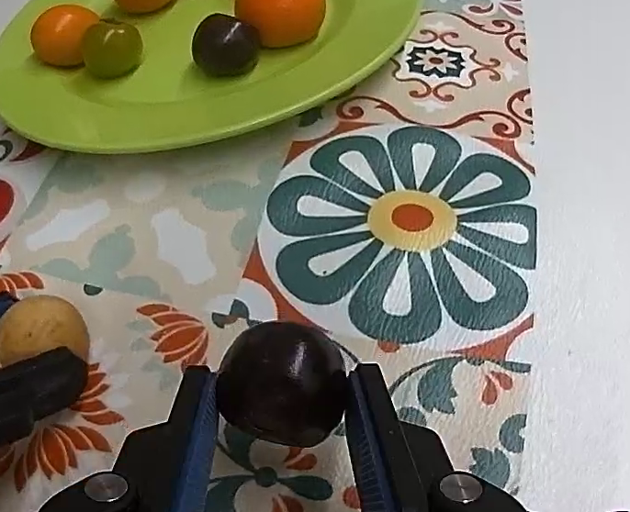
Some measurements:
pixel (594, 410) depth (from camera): 6 in
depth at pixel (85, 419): 6 in
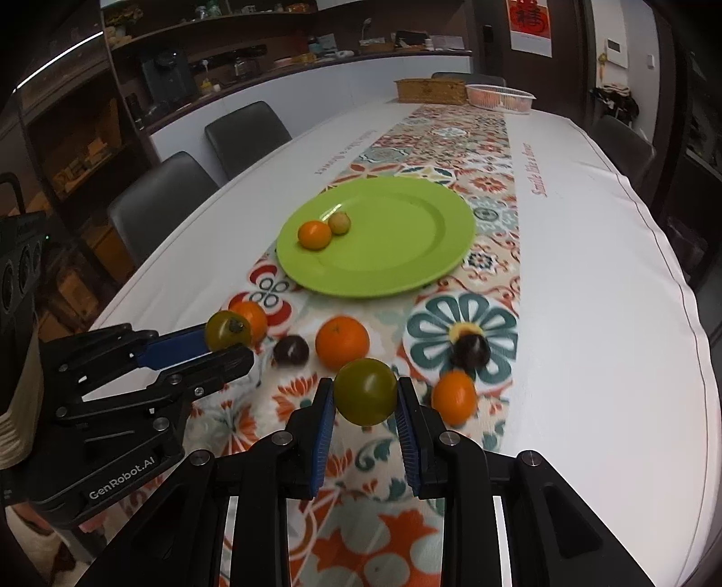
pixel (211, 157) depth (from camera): 35 in
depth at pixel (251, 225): 15 in
